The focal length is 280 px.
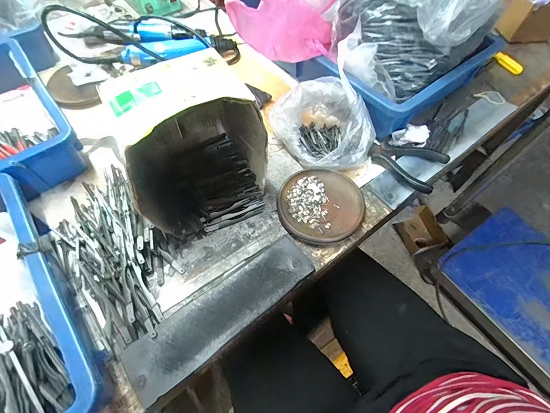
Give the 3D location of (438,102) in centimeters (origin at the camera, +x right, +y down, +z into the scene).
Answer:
(28.3, -18.1, 48.5)

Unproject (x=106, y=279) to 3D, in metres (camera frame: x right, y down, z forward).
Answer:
(-0.175, 0.076, 0.292)

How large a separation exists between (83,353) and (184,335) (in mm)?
88

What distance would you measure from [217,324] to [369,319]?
26.4cm

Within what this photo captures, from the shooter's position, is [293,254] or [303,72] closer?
[293,254]

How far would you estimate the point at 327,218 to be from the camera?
1.218ft

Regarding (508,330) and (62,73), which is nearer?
(62,73)

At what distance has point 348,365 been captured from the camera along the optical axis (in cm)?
44.7

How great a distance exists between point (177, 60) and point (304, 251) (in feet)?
0.832

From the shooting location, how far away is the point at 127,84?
26.3 cm

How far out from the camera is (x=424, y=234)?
102.9cm

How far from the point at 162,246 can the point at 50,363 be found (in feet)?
0.476

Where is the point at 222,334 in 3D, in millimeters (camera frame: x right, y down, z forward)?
(-54, 131, 287)

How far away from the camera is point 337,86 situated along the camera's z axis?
392 mm

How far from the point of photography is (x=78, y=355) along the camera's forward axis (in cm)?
22.2

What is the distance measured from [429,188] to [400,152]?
8.4 centimetres

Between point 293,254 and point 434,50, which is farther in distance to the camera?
point 434,50

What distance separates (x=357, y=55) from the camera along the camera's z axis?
0.407 metres

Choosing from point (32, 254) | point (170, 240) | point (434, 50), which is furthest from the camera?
point (434, 50)

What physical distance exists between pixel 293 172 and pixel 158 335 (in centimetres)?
26.5

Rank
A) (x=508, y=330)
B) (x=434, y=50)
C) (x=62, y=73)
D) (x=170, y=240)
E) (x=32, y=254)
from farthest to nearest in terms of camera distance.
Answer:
(x=508, y=330)
(x=62, y=73)
(x=434, y=50)
(x=170, y=240)
(x=32, y=254)

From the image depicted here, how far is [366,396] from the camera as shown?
1.191 feet

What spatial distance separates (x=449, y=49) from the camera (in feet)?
1.305
